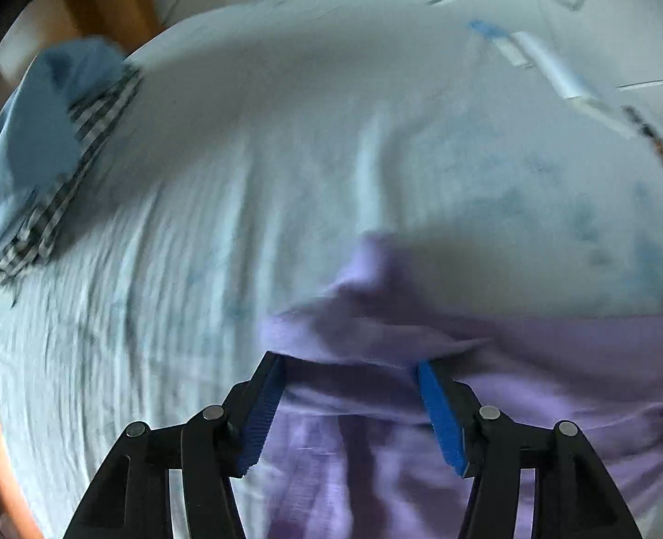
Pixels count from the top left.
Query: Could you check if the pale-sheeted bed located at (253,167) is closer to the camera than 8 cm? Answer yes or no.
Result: No
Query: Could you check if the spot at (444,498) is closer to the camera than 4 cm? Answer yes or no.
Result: No
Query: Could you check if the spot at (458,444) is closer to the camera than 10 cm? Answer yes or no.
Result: Yes
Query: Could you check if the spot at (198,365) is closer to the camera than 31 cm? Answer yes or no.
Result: Yes
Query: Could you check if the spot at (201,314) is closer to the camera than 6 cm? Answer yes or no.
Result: No
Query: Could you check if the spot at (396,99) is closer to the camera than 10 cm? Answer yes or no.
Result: No
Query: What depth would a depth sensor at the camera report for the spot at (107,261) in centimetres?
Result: 15.1 cm.
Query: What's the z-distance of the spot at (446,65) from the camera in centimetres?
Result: Depth: 21.1 cm.
